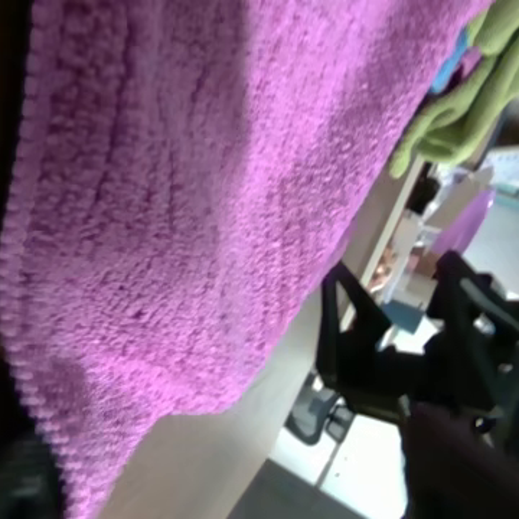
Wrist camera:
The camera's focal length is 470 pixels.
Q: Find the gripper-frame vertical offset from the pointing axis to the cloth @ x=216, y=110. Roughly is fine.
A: Up: 2 in
